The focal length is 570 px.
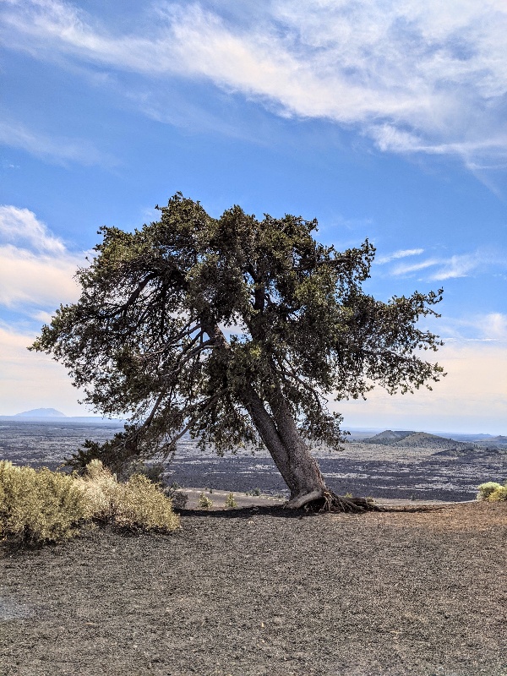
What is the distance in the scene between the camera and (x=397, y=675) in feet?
15.8

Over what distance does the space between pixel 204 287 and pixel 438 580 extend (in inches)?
334

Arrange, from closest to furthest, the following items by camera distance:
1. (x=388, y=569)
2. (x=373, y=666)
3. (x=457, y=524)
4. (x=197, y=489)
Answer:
(x=373, y=666)
(x=388, y=569)
(x=457, y=524)
(x=197, y=489)

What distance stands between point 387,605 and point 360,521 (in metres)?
5.73

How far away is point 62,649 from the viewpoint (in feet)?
17.6

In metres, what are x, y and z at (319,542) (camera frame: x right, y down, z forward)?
(1.16, 3.58, 9.98)

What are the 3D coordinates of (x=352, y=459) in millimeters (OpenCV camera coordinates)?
(12930, 15791, 74125)

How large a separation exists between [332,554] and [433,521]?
4482 mm

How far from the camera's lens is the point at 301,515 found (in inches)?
523

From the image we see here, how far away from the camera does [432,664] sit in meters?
5.02

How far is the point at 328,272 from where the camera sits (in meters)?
14.2

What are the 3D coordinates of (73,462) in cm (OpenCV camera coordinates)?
(-446, 310, 1415)

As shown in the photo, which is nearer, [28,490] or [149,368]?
[28,490]

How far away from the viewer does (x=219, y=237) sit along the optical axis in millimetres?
14383

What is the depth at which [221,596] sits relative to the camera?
693 centimetres

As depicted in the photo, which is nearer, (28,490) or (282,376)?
(28,490)

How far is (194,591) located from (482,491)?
16.8 meters

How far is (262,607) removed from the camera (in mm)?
6484

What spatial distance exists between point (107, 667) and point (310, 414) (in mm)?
10955

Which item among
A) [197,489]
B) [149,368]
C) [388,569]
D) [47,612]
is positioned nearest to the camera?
[47,612]

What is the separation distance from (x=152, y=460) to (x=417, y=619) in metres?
10.2

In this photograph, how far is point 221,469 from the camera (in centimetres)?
5622
